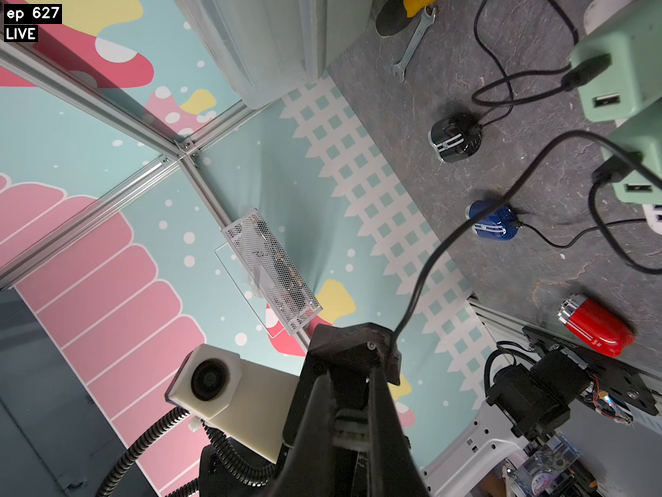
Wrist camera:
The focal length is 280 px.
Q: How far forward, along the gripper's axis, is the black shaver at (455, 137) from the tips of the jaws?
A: 30.3 cm.
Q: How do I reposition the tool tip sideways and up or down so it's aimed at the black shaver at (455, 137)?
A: 13.2 cm to the right, then 4.0 cm up.
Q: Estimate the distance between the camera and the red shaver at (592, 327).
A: 33.2 cm.
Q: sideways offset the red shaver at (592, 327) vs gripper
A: 29.2 cm to the right.
